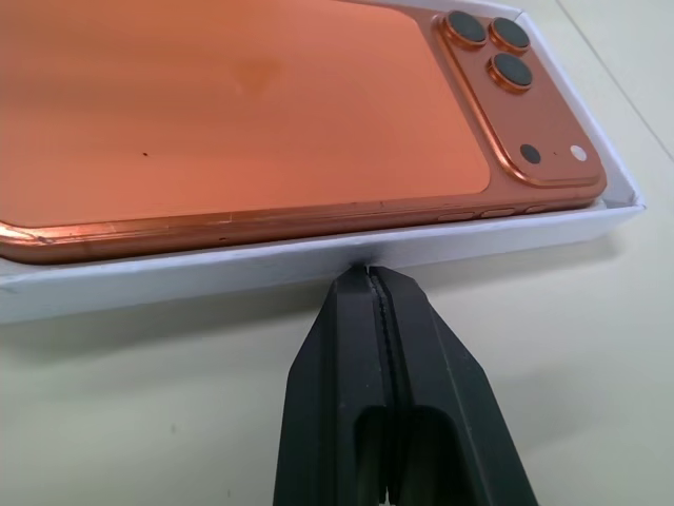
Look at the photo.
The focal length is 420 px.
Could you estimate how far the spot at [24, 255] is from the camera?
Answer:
2.6 inches.
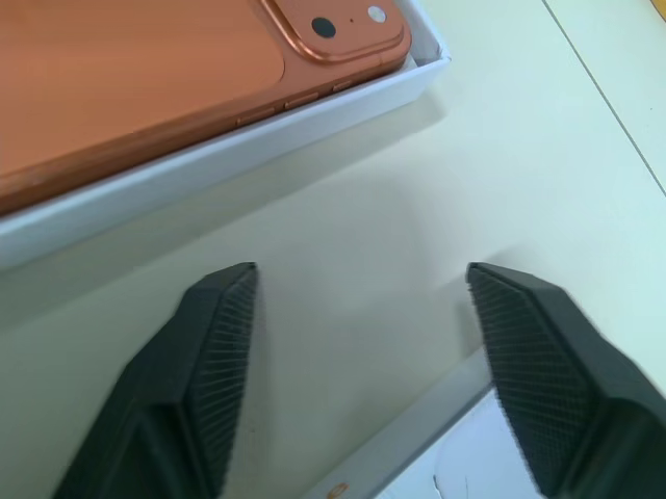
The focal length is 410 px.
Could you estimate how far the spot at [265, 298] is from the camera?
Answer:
4.1 inches.
